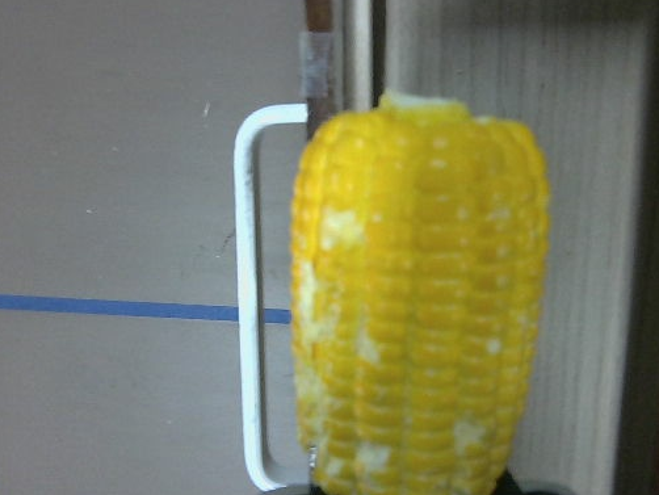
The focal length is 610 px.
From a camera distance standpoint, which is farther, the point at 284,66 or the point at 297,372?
the point at 284,66

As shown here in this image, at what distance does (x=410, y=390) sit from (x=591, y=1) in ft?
0.72

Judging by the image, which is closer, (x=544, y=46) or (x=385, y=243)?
(x=385, y=243)

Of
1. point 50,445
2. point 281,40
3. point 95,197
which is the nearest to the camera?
point 281,40

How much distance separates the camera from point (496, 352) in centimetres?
10.6

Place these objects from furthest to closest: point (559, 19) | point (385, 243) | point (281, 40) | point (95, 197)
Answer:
point (95, 197)
point (281, 40)
point (559, 19)
point (385, 243)

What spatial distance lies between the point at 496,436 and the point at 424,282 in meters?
0.04

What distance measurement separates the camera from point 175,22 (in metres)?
0.39

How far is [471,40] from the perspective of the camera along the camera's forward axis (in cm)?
25.6

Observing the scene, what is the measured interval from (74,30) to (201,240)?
0.15 metres

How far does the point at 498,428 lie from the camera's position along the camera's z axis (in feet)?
0.37

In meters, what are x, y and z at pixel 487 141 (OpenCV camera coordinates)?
(0.027, -0.018, 0.101)

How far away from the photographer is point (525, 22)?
10.05 inches

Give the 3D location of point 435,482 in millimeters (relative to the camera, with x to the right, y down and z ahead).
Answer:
(19, 43, 111)

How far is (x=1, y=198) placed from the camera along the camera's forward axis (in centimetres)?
41.4

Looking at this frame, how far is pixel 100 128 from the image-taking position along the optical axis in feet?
1.31

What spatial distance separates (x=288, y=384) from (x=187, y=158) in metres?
0.17

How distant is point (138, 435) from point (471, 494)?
1.219ft

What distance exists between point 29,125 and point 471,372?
0.38m

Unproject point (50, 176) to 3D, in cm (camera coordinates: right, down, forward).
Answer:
(-18.4, -4.7, 40.9)

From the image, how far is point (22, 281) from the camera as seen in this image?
424 mm

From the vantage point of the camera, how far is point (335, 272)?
10.4 centimetres
